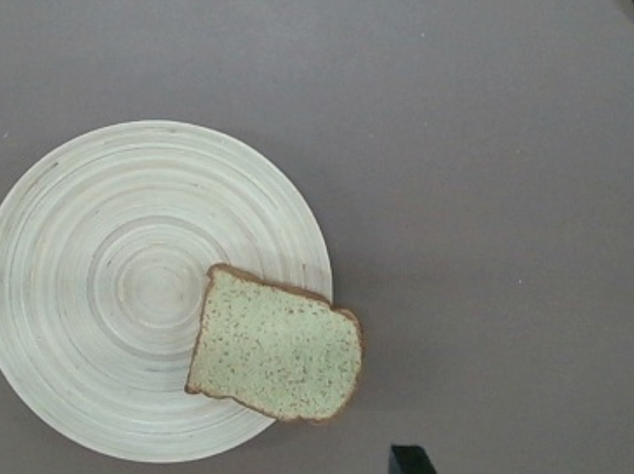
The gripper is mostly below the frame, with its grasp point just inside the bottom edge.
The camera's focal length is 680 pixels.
<question>Distance of the bread seen at (277, 351) from the gripper fingertips? Round it.</question>
<answer>40 centimetres</answer>
<question>Distance of the plate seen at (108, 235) from the gripper fingertips? Round it.</question>
<answer>44 centimetres</answer>
